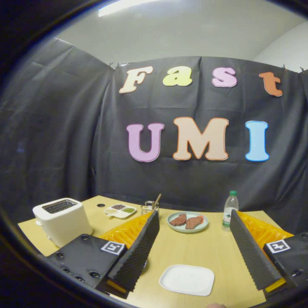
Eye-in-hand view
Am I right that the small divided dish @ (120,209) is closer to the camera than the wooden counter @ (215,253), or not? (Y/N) N
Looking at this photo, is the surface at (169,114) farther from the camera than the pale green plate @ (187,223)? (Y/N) Y
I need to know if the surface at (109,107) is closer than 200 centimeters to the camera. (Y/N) Y
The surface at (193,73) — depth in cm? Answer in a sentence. The range from the camera to the surface at (193,73) is 95.9 centimeters.
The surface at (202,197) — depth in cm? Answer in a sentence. Judging by eye, the surface at (202,197) is 88.9 centimeters from the camera.
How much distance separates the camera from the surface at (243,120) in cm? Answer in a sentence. The z-distance from the camera to the surface at (243,120) is 80.1 centimeters.
